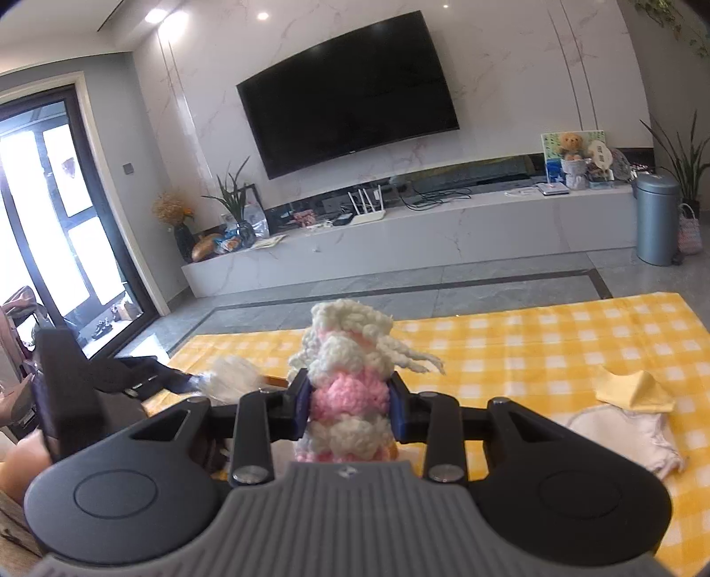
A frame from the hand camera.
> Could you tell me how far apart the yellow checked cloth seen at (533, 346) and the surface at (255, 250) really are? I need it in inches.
Approx. 75.9 inches.
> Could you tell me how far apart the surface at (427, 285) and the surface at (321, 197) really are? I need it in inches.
Approx. 35.7 inches.
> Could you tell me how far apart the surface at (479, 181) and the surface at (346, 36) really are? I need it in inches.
Approx. 42.2 inches.
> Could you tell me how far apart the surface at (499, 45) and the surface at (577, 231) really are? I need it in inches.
Approx. 40.3 inches.
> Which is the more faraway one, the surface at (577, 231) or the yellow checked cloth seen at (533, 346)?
The surface at (577, 231).
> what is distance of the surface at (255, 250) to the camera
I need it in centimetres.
Approx. 209.8 centimetres.
